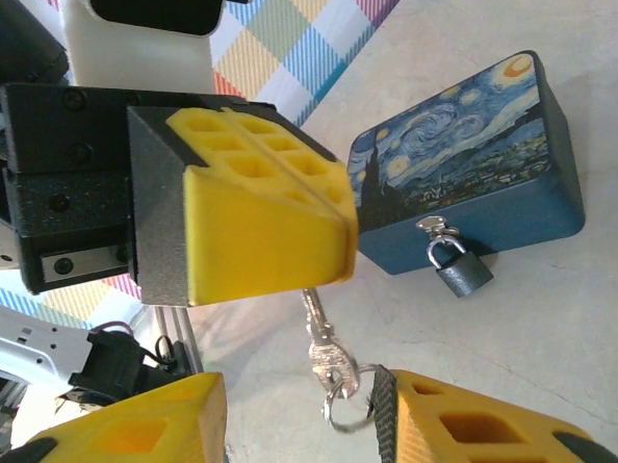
Find the distance between the small dark padlock at pixel column 458, row 266 and the camera.
12.3 inches.
Find the distance between the blue starry-painting tin at pixel column 466, row 165 and the camera.
11.6 inches.
Find the distance between the spot at column 308, row 254 and the camera.
3.6 inches.
Find the distance between the key at pixel column 326, row 348 and the camera.
4.2 inches.
Find the distance between the spot at column 428, row 138 and the camera.
13.4 inches.
Find the distance between the spot at column 348, row 242 and the camera.
3.7 inches.
Is distance camera to the spot at column 152, row 129 smaller than 9 inches?
Yes.
camera distance: the spot at column 41, row 304 less than the spot at column 612, row 434?
No.
